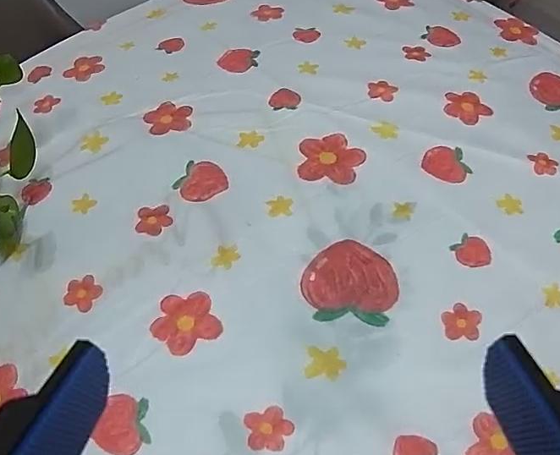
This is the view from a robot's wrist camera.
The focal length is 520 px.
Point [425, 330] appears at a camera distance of 38.4 cm.
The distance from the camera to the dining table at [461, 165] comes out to 48.2 cm.
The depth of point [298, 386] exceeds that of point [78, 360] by 25.9 cm.
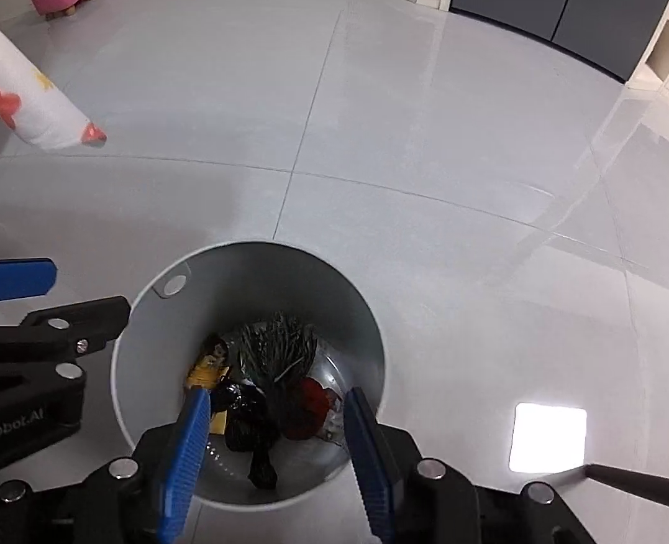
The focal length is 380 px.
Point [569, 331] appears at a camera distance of 61.0 cm.
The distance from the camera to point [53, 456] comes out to 42.9 cm.
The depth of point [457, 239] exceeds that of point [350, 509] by 20.9 cm.
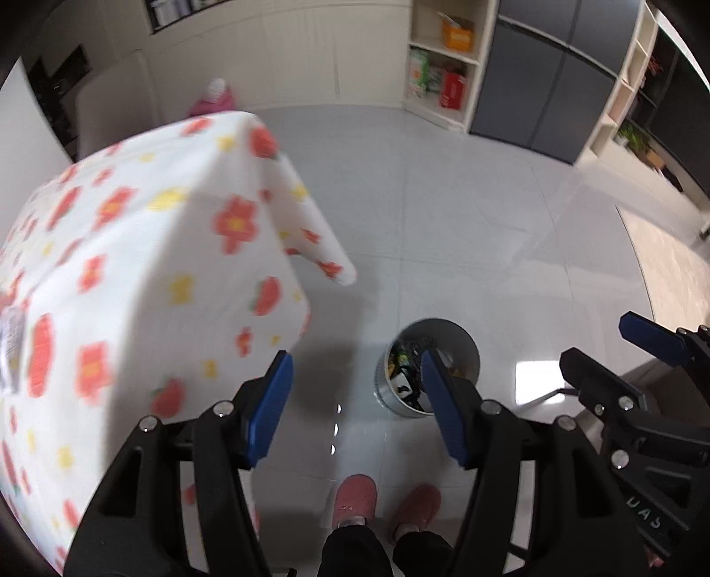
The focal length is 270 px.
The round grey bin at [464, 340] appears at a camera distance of 59.4 cm.
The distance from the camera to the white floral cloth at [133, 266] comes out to 13.0 cm.
